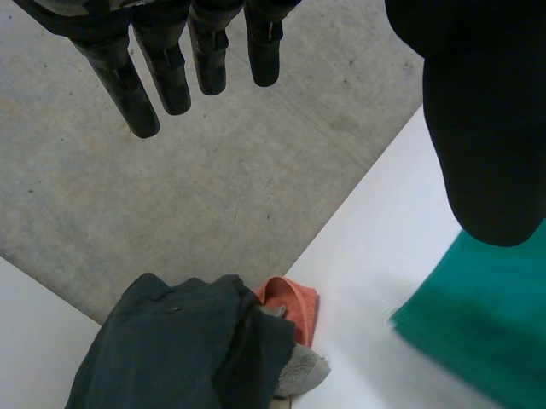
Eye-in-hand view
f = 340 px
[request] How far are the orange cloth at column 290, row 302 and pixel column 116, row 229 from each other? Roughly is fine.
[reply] 372 mm.
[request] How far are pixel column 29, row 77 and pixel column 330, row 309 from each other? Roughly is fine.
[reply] 639 mm.
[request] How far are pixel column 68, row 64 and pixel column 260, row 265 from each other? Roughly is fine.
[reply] 511 mm.
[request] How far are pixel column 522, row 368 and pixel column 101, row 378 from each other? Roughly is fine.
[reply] 388 mm.
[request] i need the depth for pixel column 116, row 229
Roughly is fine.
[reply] 628 mm.
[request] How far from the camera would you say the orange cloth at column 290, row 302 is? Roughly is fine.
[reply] 459 mm.
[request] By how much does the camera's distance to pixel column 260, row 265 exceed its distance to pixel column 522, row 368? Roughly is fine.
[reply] 476 mm.
